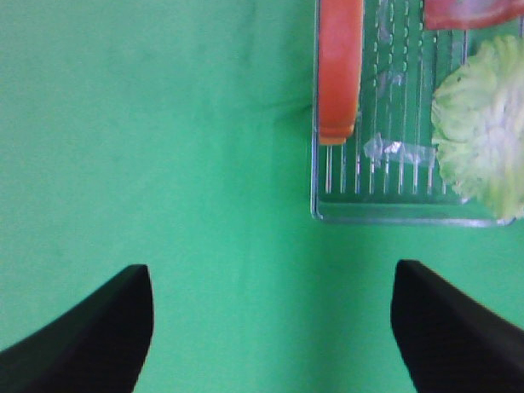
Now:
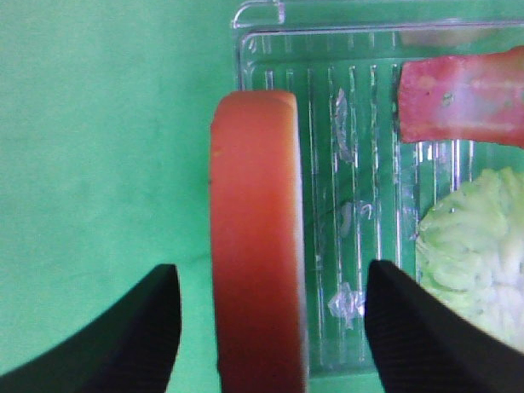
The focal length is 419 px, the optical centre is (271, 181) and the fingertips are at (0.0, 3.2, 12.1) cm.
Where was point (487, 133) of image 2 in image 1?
[487, 19]
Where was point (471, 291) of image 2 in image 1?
[470, 141]
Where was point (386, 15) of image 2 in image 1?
out of view
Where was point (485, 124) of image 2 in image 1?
[485, 13]
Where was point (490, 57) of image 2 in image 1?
out of view
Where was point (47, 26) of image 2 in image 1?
out of view
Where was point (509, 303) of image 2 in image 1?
[496, 139]
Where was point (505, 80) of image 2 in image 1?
out of view
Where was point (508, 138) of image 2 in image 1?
[500, 17]
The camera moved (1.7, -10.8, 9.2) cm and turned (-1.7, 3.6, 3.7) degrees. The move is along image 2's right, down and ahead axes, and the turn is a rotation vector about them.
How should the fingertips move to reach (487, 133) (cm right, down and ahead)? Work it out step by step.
Same point in image 1: (487, 19)
Lens distortion: small
Without the rotation = (487, 19) rotated by (1.7, -3.6, -3.7) degrees = (446, -3)
Parallax in y = -3 - 133 = -136 px
Pixels from centre = -3 - 181 = -184 px
Depth = (focal length · move down - pixels from centre · move ahead) / parallax = (419 · (-10.8) - (-184) · 9.2) / (-136) = (-4525.2 - (-1692.8)) / (-136) = -2832.4 / (-136) = 20.8 cm
Right of the camera = (x - centre x) · depth / focal length = (487 - 271) · 20.8 / 419 = 10.7 cm
Down from the camera = (y - centre y) · depth / focal length = (133 - 181) · 20.8 / 419 = -2.4 cm
From the fingertips = (right, down, depth) - fingertips = (10.7, -2.4, 20.8) - (0.0, 3.2, 12.1) = (10.7, -5.6, 8.7) cm
Would the fingertips close on that exact spot? no
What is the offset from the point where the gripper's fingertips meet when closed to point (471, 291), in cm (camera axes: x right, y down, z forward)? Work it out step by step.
Same point in image 1: (470, 141)
Lens distortion: small
Without the rotation = (470, 141) rotated by (1.7, -3.6, -3.7) degrees = (436, 118)
Parallax in y = 118 - 291 = -173 px
Pixels from centre = 118 - 181 = -63 px
Depth = (focal length · move down - pixels from centre · move ahead) / parallax = (419 · (-10.8) - (-63) · 9.2) / (-173) = (-4525.2 - (-579.6)) / (-173) = -3945.6 / (-173) = 22.8 cm
Right of the camera = (x - centre x) · depth / focal length = (471 - 271) · 22.8 / 419 = 10.9 cm
Down from the camera = (y - centre y) · depth / focal length = (291 - 181) · 22.8 / 419 = 6.0 cm
From the fingertips = (right, down, depth) - fingertips = (10.9, 6.0, 22.8) - (0.0, 3.2, 12.1) = (10.9, 2.8, 10.7) cm
Would the fingertips close on that exact spot? no
